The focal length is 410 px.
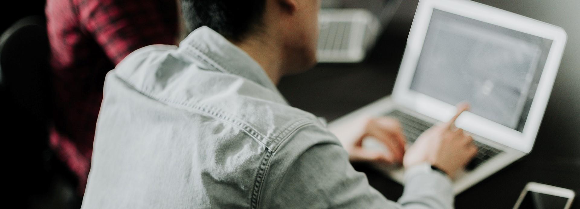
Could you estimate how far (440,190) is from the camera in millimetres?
694

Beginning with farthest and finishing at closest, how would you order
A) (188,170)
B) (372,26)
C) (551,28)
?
(372,26)
(551,28)
(188,170)

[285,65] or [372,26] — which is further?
[372,26]

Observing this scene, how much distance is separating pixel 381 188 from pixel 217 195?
0.39m

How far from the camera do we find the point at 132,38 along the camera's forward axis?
0.95 m

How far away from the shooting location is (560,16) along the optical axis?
3.00 feet

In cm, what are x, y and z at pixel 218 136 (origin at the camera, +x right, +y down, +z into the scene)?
(-9, 4, 52)

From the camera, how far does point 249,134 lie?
53 centimetres

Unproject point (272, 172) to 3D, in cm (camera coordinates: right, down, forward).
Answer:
(-2, 8, 50)

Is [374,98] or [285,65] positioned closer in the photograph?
[285,65]

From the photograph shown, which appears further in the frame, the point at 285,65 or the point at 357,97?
the point at 357,97

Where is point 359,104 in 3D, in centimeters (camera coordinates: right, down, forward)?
(18, 0, 107)

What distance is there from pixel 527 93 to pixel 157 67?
0.70m

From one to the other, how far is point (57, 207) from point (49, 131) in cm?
21

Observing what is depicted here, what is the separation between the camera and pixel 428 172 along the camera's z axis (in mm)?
742

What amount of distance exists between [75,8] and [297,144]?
2.36 feet

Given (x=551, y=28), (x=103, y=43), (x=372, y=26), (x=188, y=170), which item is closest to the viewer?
(x=188, y=170)

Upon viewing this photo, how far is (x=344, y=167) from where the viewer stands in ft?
1.83

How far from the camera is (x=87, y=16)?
37.0 inches

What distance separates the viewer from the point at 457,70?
3.07 ft

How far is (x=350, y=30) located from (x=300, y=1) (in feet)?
2.21

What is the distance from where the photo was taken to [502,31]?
862mm

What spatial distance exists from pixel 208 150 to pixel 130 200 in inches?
5.9
